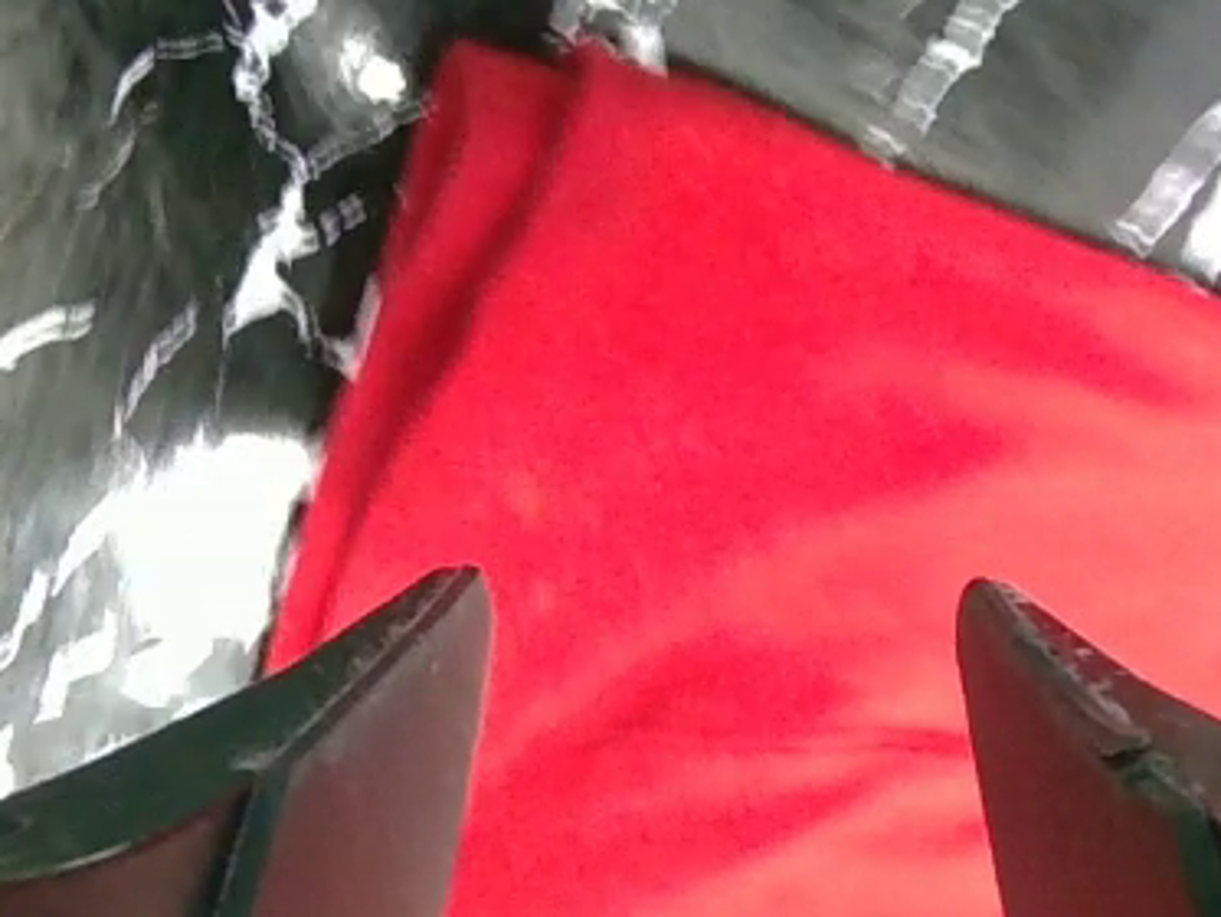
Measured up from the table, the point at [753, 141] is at 0 millimeters.
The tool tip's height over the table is 35 millimeters.
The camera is 143 millimeters above the table.
